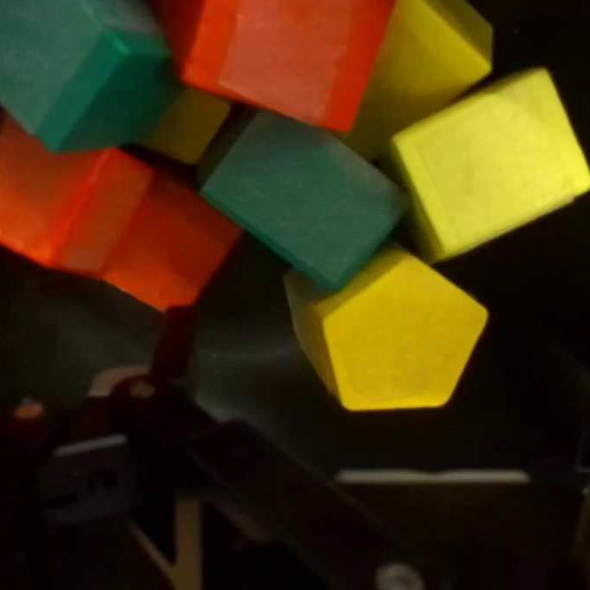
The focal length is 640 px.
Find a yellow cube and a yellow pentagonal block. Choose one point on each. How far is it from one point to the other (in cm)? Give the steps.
Yellow cube: at (494, 165), depth ≈ 12.4 cm
Yellow pentagonal block: at (406, 339), depth ≈ 13.6 cm
Gap in the image plane ≈ 3.8 cm
Depth gap = 13.6 - 12.4 = 1.2 cm
Total distance = sqrt(gap in the image plane^2 + depth gap^2) = sqrt(3.8^2 + 1.2^2) = 4.0 cm
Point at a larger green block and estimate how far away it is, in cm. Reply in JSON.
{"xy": [59, 52], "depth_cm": 11.2}
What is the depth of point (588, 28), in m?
0.120
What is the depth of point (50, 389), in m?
0.171
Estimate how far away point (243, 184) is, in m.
0.133
